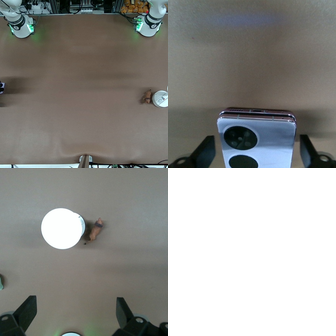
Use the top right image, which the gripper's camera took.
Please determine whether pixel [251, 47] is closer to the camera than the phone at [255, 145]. yep
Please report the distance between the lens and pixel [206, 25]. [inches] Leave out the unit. 4.6
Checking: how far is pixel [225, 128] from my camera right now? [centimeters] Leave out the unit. 14.5
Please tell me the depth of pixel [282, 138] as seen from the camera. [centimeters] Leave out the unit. 13.9
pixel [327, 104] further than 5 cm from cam yep
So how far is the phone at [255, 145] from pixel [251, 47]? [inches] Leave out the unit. 3.8
